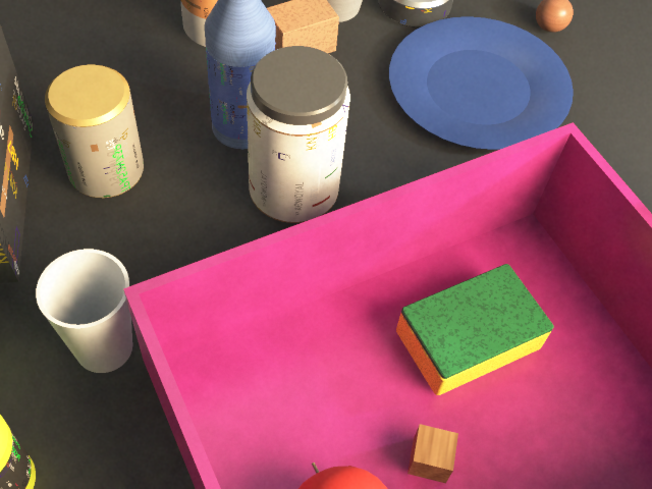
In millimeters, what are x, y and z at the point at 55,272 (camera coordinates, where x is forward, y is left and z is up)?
(632, 210, -22)

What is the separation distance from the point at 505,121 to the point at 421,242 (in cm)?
20.4

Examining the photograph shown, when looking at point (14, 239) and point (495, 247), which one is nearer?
point (14, 239)

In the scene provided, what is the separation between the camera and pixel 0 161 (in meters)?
0.69

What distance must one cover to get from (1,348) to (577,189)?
0.51 m

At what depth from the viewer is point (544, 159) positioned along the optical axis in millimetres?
724

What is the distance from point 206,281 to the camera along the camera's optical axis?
0.62m

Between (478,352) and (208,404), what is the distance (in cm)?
22.4

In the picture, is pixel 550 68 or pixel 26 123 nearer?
pixel 26 123

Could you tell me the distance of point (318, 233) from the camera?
64.5 cm

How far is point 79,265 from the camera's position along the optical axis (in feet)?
2.11

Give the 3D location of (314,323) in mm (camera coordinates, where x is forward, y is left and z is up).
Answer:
(723, 10, -69)

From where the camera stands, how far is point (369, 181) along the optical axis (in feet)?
2.68

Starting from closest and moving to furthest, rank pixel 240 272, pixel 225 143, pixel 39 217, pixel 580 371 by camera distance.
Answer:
1. pixel 240 272
2. pixel 580 371
3. pixel 39 217
4. pixel 225 143

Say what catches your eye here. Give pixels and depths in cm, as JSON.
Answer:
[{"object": "sponge", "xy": [473, 328], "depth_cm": 68.5}, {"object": "ball", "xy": [554, 14], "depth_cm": 92.2}, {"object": "box", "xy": [306, 24], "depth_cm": 86.5}]

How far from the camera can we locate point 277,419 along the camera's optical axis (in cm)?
67.2

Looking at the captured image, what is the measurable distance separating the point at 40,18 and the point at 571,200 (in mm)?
607

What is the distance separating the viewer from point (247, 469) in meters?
0.65
